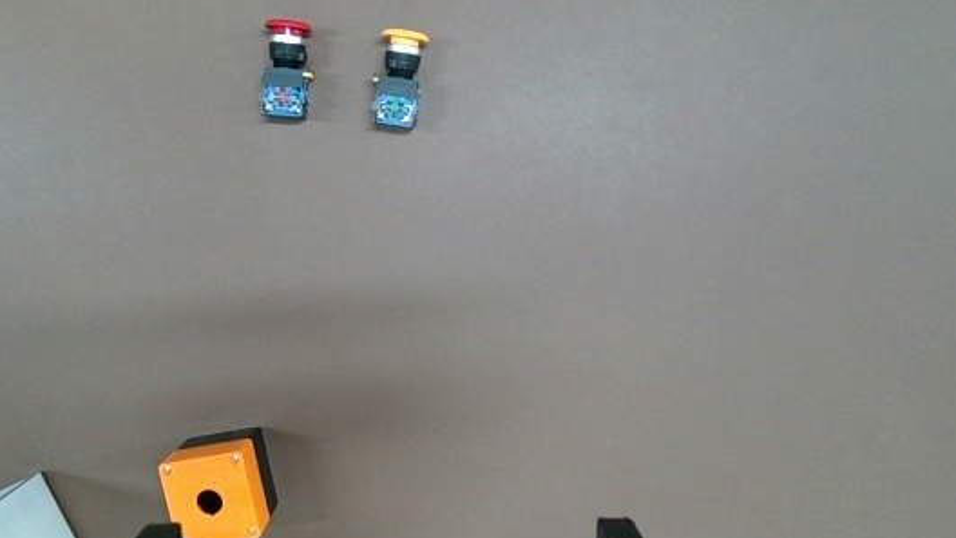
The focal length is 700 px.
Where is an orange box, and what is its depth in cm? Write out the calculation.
Location: (216, 489)
Edges: (164, 504), (269, 482)
Apparent size = √((269 − 164)² + (504 − 482)²) = 107 px
Real size ≈ 8.6 cm
Depth = focal length × real size ÷ apparent size = 700 × 8.6 ÷ 107 = 56.3 cm
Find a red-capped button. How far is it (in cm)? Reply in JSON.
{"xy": [286, 71], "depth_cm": 56.8}
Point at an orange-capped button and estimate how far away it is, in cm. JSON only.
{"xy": [399, 80], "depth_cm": 56.9}
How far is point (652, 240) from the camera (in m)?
0.608
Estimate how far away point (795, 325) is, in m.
0.616
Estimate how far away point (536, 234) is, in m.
0.609
